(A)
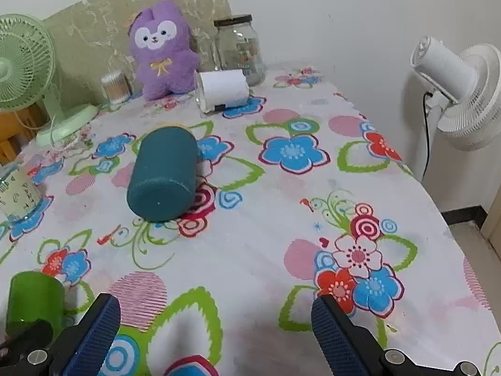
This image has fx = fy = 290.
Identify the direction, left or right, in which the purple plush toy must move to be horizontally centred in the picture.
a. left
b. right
b
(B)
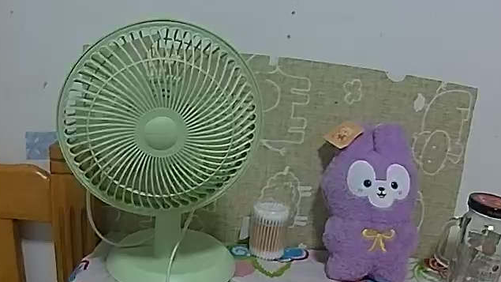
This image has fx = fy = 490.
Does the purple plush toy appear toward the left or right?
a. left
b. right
b
